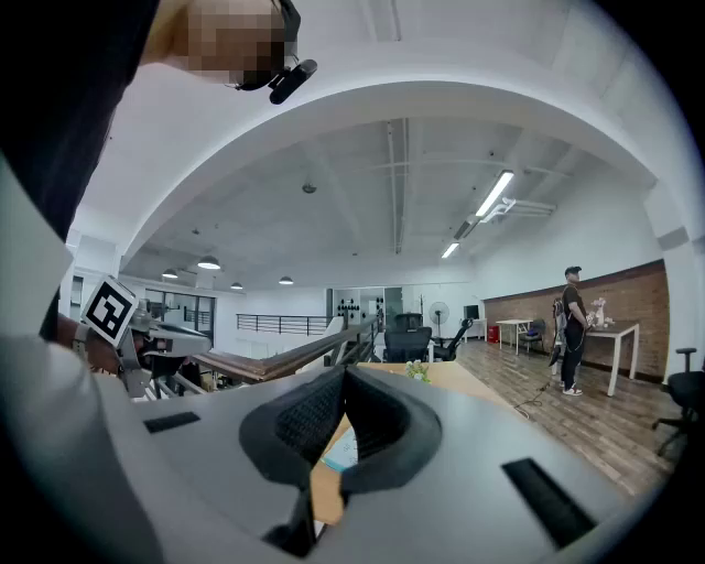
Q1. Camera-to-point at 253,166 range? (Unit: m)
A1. 2.18 meters

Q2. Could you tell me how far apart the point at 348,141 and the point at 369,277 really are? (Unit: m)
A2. 4.08 meters

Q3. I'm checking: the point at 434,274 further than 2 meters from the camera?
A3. Yes

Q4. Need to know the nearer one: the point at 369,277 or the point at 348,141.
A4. The point at 348,141

